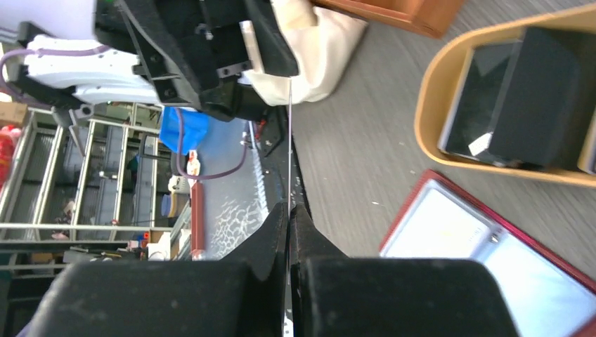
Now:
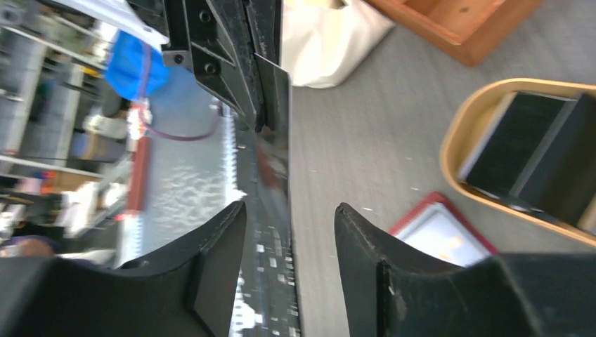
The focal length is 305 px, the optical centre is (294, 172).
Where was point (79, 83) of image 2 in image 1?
[157, 153]
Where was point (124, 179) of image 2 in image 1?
[188, 224]
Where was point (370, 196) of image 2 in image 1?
[374, 190]
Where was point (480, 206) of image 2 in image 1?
[474, 173]
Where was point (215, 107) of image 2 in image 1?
[243, 142]
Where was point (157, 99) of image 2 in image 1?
[203, 148]
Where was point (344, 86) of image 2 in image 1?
[337, 91]
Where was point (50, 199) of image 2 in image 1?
[138, 252]
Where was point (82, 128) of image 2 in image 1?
[168, 190]
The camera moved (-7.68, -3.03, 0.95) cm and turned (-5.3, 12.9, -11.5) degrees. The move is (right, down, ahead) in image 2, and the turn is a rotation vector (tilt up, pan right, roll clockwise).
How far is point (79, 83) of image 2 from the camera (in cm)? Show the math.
Match in image 1: (157, 153)
Lens distortion: small
With the camera's turn undone = (157, 153) rotated by (5.3, -12.9, 11.5) degrees = (72, 81)
Shift in x = 72 - 79 = -7 px, too small to triangulate
Depth ≈ 355.5 cm
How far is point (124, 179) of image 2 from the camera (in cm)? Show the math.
Match in image 1: (188, 224)
Lens distortion: small
With the camera's turn undone = (188, 224) rotated by (5.3, -12.9, 11.5) degrees = (98, 168)
Shift in x = 98 - 124 = -26 px
Pixels from centre = 98 - 294 = -196 px
Depth = (focal length × move right - pixels from centre × move ahead) / shift = (305 × (-7.68) - (-196) × 0.95) / (-26) = (-2342.4 - (-186.2)) / (-26) = -2156.2 / (-26) = 82.9 cm
